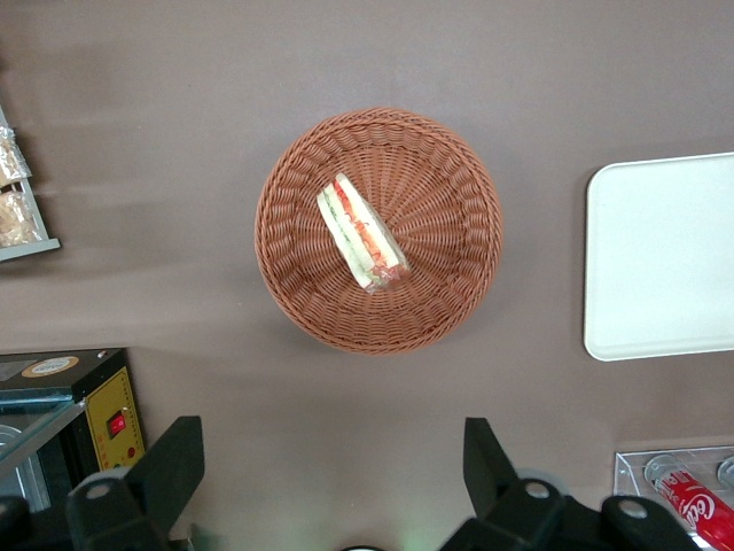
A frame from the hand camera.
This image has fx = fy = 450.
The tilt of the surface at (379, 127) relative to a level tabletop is 63°.
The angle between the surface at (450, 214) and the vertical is 90°.
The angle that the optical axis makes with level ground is 77°.
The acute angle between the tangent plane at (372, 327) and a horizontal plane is 48°.
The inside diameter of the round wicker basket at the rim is 0.275 m.
